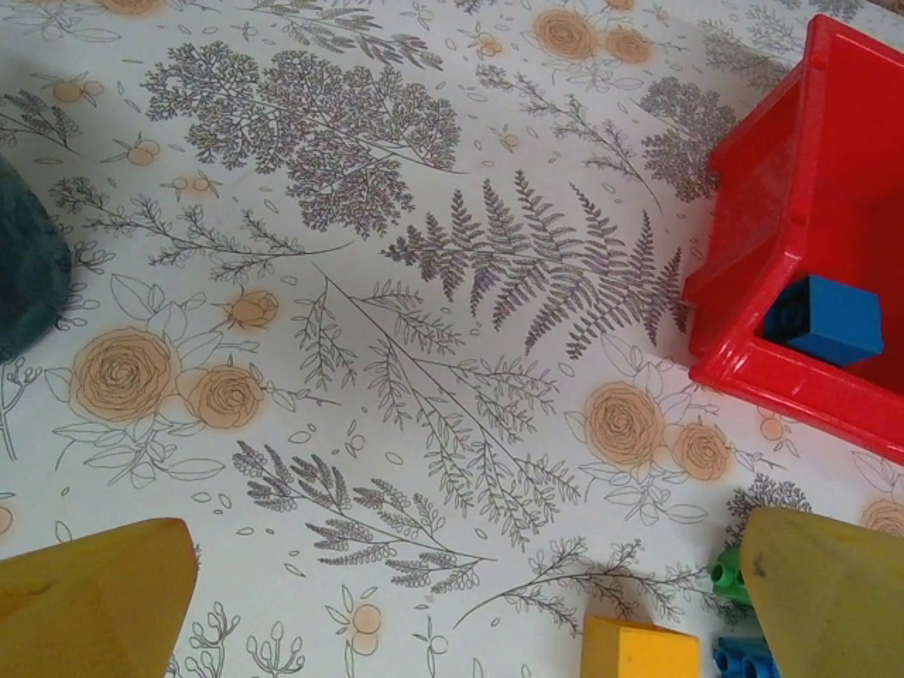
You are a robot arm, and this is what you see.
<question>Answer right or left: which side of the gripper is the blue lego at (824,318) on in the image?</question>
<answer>right</answer>
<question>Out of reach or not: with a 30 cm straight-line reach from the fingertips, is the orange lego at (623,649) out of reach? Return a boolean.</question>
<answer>False</answer>
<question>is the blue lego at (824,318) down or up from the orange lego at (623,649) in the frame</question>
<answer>up</answer>
